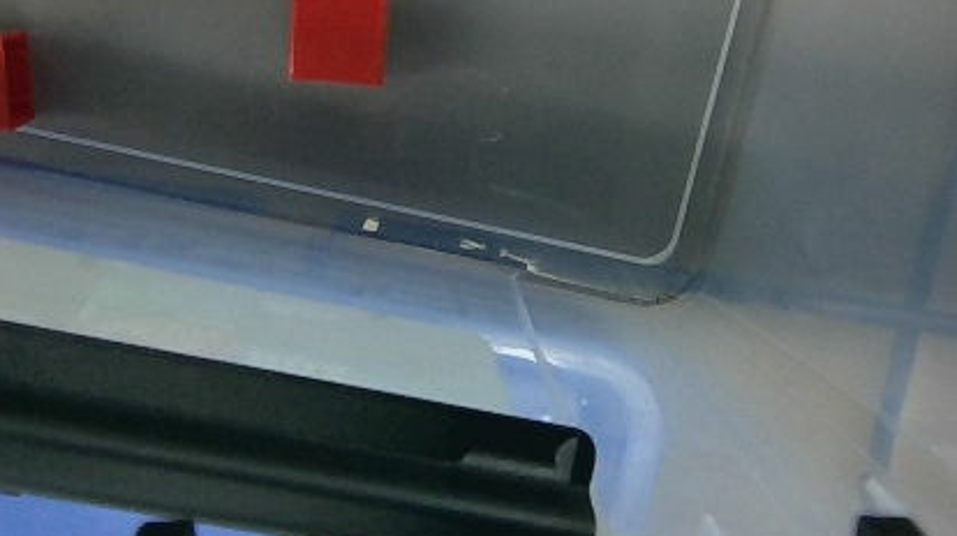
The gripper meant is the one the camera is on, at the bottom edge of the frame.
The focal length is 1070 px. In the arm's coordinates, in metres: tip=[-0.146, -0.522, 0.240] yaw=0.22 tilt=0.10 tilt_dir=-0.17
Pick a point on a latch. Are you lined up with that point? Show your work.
Latch: pixel (167, 433)
Spot straight below the gripper: (420, 211)
Offset right in the picture ≈ -0.065 m
Offset up in the picture ≈ -0.010 m
Picture right, in the arm's axes = (cos(yaw), sin(yaw)) = (cos(0.22), sin(0.22)) = (0.976, 0.218)
Picture up, in the arm's axes = (-sin(yaw), cos(yaw)) = (-0.218, 0.976)
Move = offset right × picture right + offset up × picture up = -0.065 × (0.976, 0.218) + (-0.010) × (-0.218, 0.976) = (-0.061, -0.024) m
Target = tip + move = (-0.146, -0.522) + (-0.061, -0.024) = (-0.207, -0.546) m
Distance to move = √((-0.061)² + (-0.024)²) = 0.066 m
Lined up (within 0.02 m)? 0.066 ≥ 0.02, so no
